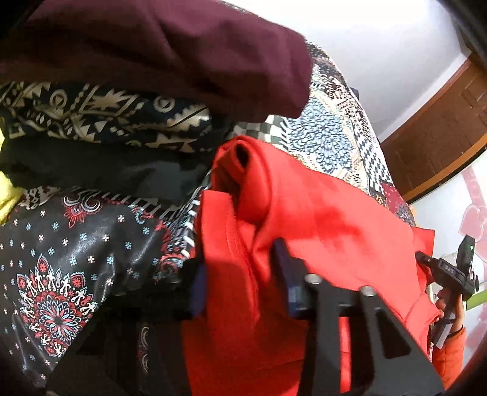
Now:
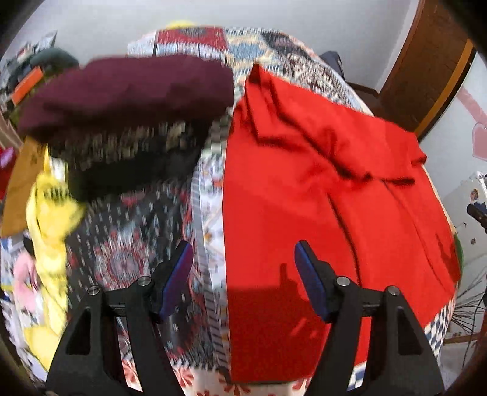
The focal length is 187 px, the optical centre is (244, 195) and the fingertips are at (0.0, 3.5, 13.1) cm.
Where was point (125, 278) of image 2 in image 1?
[60, 338]
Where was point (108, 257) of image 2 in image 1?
[35, 301]
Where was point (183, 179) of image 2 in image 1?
[166, 205]
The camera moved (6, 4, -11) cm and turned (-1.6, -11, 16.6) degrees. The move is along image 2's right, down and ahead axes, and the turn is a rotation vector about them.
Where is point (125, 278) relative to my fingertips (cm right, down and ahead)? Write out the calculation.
Match in image 1: (60, 338)
Lens distortion: too large to triangulate
Estimated depth ≈ 19.2 cm
Right of the camera ≈ -15.7 cm
Down from the camera ≈ 10.9 cm
Offset = (right, down, depth) - fingertips = (-15.7, 10.9, 19.2) - (0.0, 3.5, 13.1) = (-15.7, 7.4, 6.1) cm
Would the fingertips close on that exact spot? no
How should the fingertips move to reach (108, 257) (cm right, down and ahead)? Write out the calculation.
Match in image 1: (35, 301)
Lens distortion: too large to triangulate
Estimated depth ≈ 19.2 cm
Right of the camera ≈ -18.3 cm
Down from the camera ≈ 8.4 cm
Offset = (right, down, depth) - fingertips = (-18.3, 8.4, 19.2) - (0.0, 3.5, 13.1) = (-18.3, 4.9, 6.1) cm
Would the fingertips close on that exact spot? no
